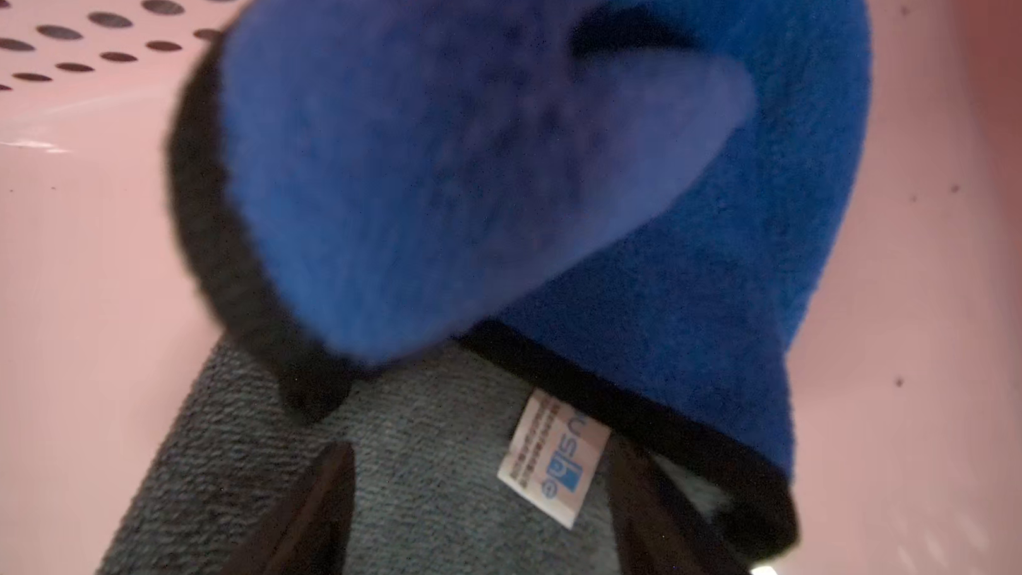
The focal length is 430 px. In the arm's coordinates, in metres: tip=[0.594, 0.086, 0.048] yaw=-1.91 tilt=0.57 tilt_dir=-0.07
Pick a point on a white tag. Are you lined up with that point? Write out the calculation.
White tag: at (548, 468)
Where the gripper would land: (489, 437)
Offset right in the picture ≈ 0.016 m
Offset up in the picture ≈ -0.005 m
Picture right, in the arm's axes = (cos(yaw), sin(yaw)) = (cos(-1.91), sin(-1.91)) = (-0.333, -0.943)
Picture up, in the arm's axes = (-sin(yaw), cos(yaw)) = (0.943, -0.333)
Move = offset right × picture right + offset up × picture up = 0.016 × (-0.333, -0.943) + (-0.005) × (0.943, -0.333) = (-0.010, -0.013) m
Goal = tip + move = (0.594, 0.086) + (-0.010, -0.013) = (0.584, 0.073) m
Length of the move = √((-0.010)² + (-0.013)²) = 0.016 m
Lined up (within 0.02 m)? 0.016 < 0.02, so yes
